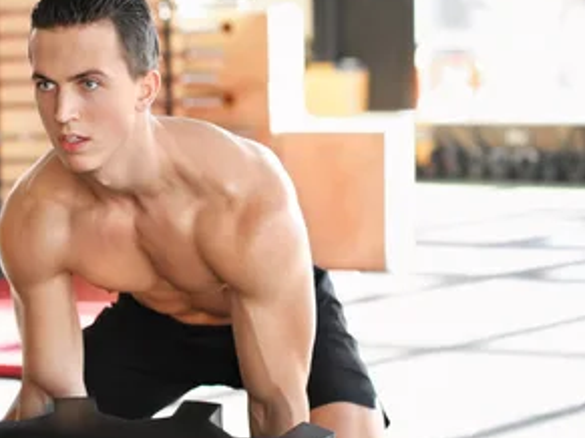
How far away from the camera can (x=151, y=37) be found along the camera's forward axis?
6.58ft

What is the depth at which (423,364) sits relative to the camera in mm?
4889

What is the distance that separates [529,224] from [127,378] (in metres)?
5.79

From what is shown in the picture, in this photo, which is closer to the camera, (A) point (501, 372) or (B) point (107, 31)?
(B) point (107, 31)

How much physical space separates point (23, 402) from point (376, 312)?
3715 millimetres

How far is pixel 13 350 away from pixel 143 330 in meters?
2.26

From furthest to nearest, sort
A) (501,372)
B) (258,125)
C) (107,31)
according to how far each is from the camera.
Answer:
(258,125) → (501,372) → (107,31)

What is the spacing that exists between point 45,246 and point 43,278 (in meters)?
0.05

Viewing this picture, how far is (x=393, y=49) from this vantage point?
1175cm

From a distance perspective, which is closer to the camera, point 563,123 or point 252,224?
point 252,224

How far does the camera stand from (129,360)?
2.82 metres

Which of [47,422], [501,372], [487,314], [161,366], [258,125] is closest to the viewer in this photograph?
[47,422]

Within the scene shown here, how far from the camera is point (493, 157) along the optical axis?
1110 cm

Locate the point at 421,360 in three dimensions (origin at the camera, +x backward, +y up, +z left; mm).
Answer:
(-4955, -465, -422)

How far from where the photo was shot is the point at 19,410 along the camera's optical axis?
7.21 ft

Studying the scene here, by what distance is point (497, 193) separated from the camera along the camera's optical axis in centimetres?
1016

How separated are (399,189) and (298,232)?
4.56 metres

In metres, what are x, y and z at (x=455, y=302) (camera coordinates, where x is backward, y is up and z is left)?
(-6.04, -0.33, -0.65)

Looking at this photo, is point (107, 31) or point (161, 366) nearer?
point (107, 31)

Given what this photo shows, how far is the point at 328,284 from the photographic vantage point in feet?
9.97

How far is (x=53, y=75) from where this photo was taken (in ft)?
6.33

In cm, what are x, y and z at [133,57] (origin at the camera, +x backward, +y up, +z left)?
(-196, 21, 21)

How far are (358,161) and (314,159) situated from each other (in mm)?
208
